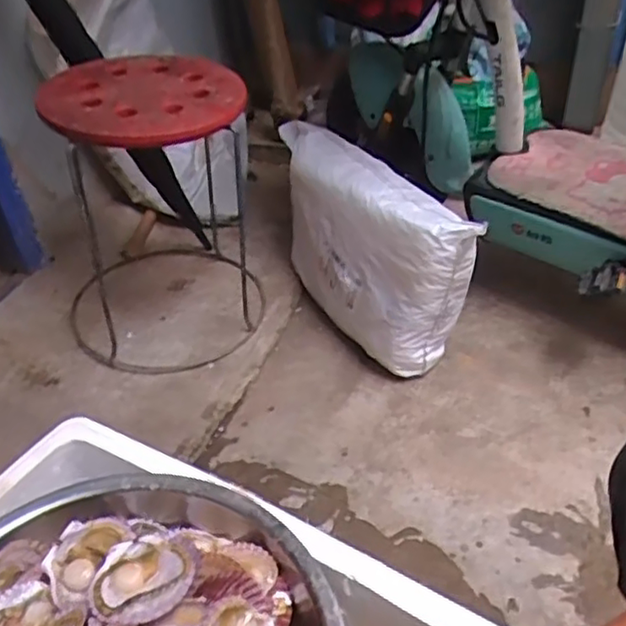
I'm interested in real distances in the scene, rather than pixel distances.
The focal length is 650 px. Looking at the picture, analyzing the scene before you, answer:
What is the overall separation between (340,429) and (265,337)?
0.255 meters

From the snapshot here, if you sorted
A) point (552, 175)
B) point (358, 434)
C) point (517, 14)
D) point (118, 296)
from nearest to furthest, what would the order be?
point (358, 434), point (552, 175), point (118, 296), point (517, 14)

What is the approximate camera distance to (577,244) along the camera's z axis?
1119 mm

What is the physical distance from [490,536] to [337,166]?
2.250ft

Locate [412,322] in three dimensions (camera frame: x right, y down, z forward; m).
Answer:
(0.164, 0.016, 1.073)

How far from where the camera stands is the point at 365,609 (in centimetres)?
57.4

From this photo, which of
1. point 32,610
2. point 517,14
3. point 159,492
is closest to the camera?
point 32,610

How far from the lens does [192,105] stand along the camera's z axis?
38.00 inches

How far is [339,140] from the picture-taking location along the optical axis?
127.1 centimetres

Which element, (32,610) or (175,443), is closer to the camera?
(32,610)

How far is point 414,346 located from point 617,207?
41.2 centimetres

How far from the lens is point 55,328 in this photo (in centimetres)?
125.8

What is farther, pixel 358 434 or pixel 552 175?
pixel 552 175

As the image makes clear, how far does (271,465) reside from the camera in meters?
1.021

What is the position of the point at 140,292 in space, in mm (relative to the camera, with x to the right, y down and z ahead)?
(-366, -44, 1372)

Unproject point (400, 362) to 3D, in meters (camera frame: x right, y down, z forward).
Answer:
(0.154, 0.087, 1.141)

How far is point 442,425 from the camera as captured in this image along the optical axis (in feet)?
3.510

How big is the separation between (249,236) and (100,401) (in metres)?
0.518

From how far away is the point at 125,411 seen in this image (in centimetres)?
111.7

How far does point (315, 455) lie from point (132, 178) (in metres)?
0.835

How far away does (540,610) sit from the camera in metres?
0.817

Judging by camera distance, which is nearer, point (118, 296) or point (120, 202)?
point (118, 296)

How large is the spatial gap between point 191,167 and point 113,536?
3.836 ft
